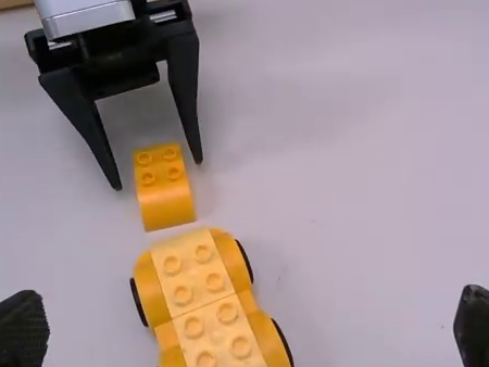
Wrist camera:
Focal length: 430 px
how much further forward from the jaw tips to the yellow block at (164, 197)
14.7 centimetres.
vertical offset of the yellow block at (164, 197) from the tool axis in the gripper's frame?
Down: 6.0 centimetres.
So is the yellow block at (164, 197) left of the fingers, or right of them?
Left.
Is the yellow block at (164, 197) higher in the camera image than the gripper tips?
Yes.
